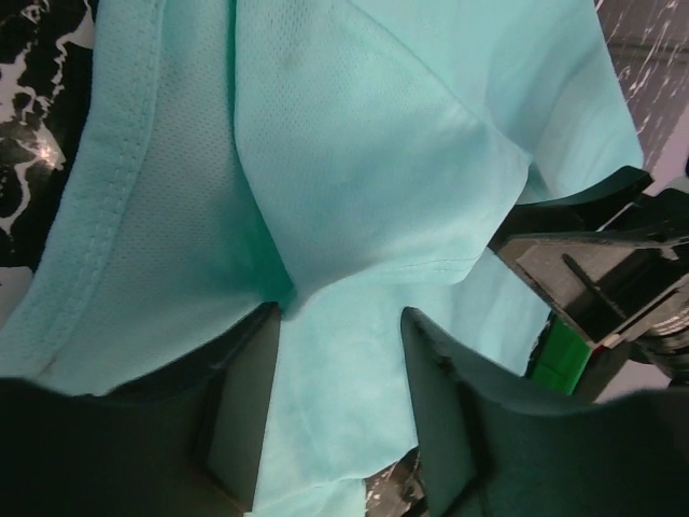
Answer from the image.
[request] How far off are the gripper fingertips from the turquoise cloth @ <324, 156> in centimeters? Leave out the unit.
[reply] 6
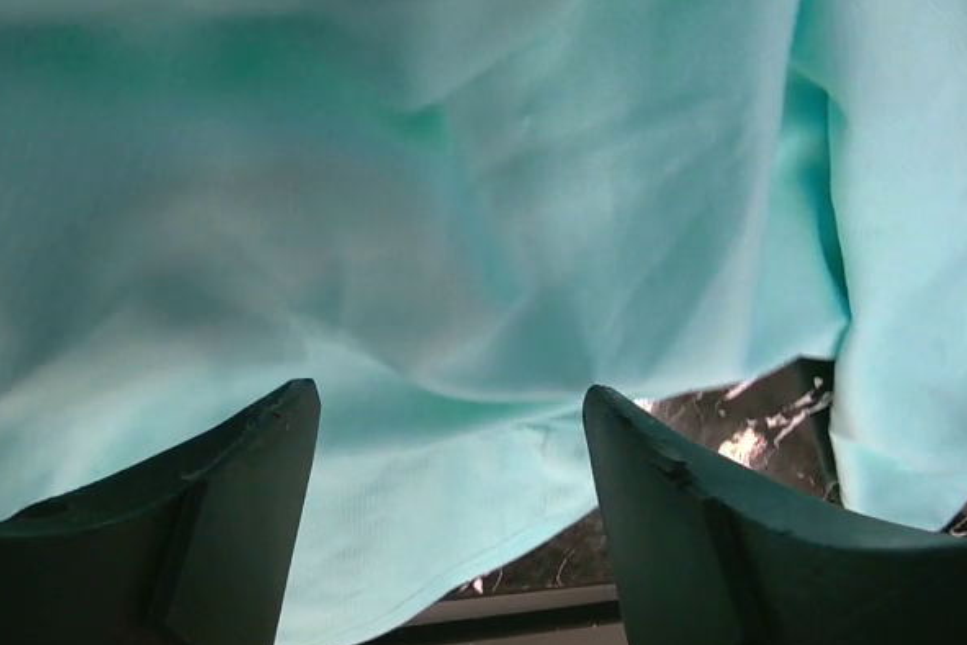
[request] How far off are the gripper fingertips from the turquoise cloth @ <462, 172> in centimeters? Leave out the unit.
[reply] 5
